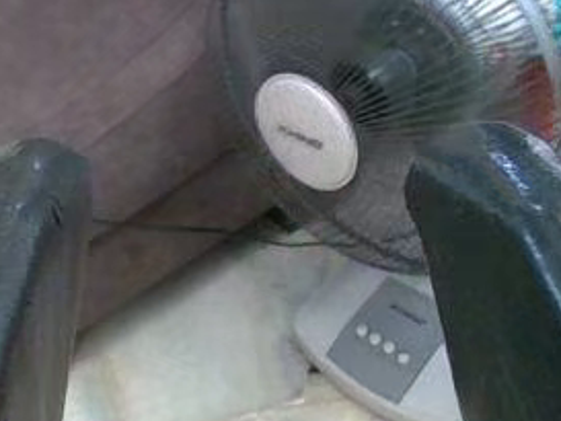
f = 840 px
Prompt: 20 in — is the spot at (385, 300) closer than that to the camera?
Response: no

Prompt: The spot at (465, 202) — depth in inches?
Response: ~3.6 in

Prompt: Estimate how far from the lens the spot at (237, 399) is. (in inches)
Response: ~38.4 in

